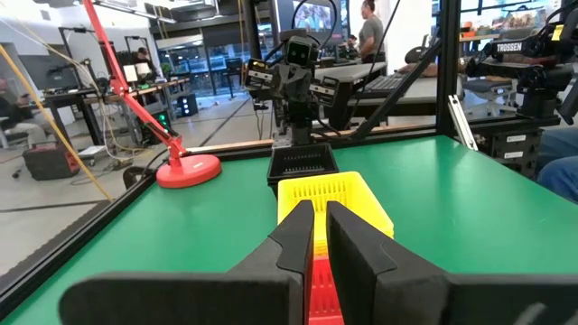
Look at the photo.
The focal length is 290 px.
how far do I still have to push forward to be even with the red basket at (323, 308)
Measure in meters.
Looks like 0.112m.

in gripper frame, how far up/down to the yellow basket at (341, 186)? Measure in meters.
Shift 0.117m down.

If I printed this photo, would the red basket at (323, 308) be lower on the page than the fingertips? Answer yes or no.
Yes.

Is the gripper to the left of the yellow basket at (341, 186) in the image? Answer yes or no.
yes

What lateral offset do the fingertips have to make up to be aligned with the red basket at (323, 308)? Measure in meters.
0.019m right, roughly.

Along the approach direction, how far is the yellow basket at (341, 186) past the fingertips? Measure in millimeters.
Close to 291mm.

